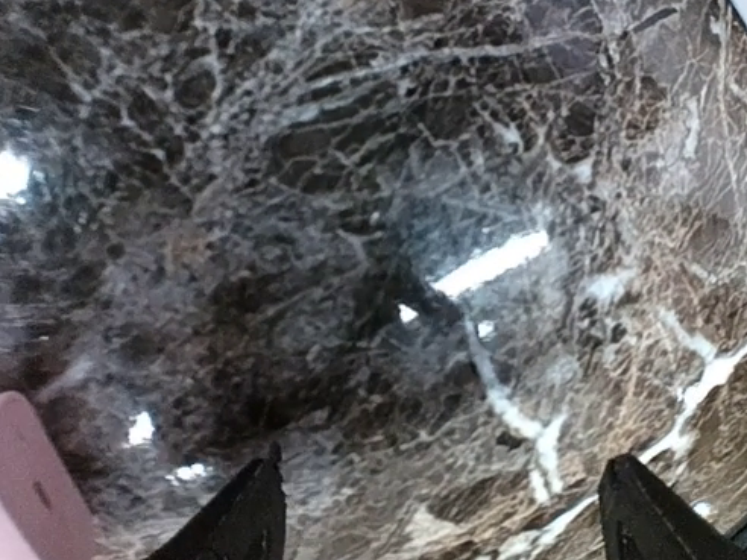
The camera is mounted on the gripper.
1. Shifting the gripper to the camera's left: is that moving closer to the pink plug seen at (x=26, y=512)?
Yes.
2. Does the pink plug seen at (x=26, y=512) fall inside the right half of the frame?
No.
